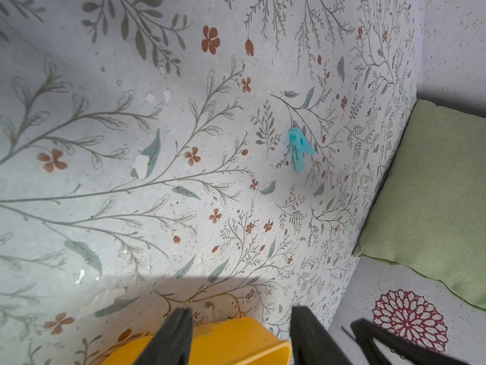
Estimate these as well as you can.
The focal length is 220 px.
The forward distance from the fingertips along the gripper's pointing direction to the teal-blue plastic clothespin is 8 inches.
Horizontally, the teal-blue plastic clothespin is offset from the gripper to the right.
